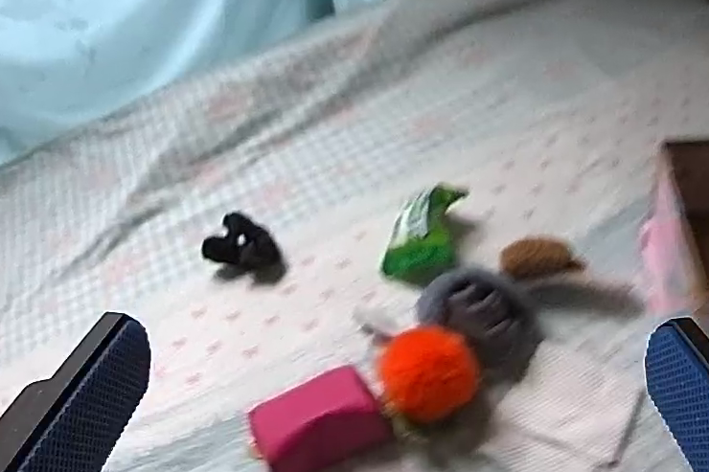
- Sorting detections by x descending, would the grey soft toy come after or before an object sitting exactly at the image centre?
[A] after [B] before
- [B] before
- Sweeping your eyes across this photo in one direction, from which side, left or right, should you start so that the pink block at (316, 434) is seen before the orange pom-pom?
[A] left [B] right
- [A] left
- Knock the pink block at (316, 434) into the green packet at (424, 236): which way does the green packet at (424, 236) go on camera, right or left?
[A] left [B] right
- [B] right
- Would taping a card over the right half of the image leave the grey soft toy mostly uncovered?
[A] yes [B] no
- [B] no
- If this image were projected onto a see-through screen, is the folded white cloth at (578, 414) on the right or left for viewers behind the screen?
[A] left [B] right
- [A] left
